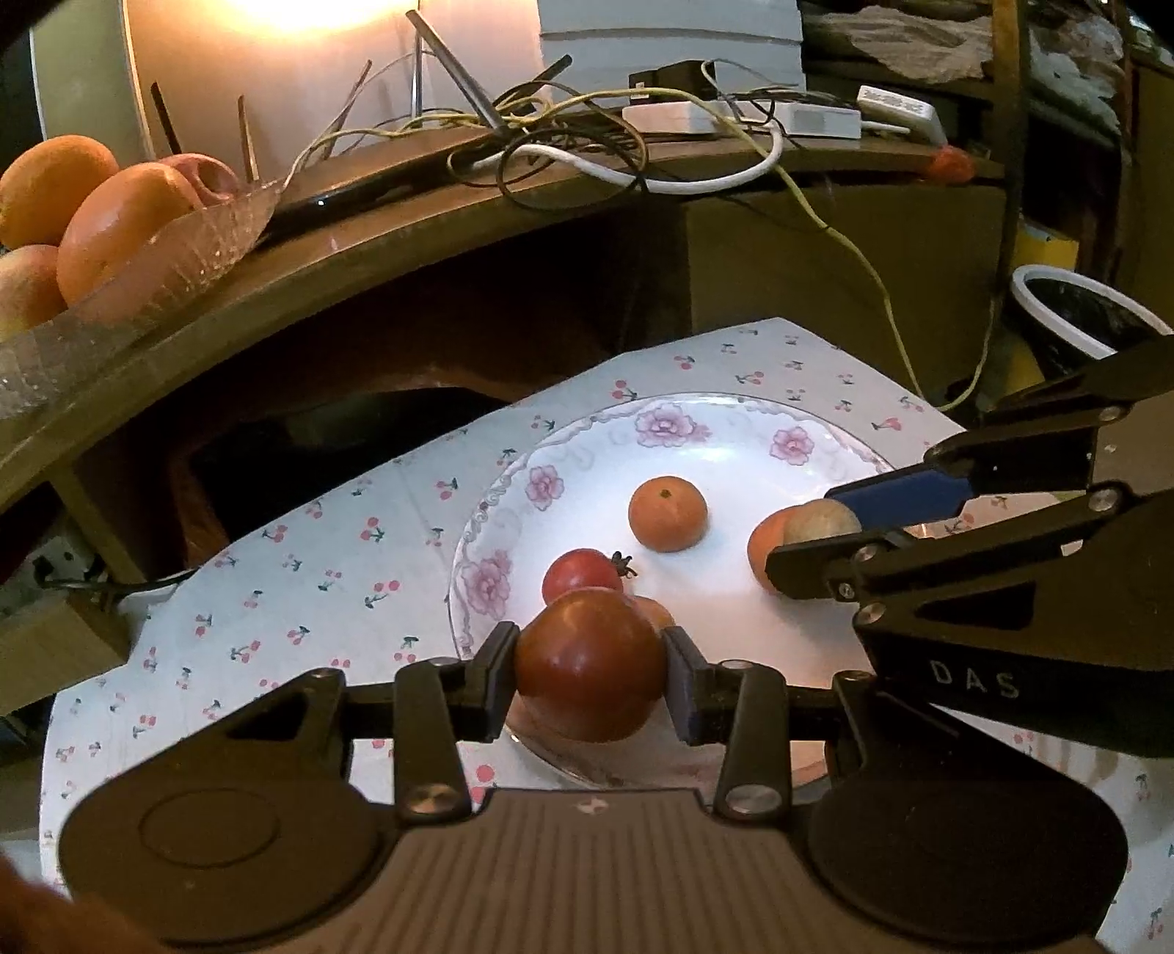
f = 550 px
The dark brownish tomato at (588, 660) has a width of 38mm.
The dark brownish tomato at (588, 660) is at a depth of 124mm.
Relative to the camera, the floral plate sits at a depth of 239mm.
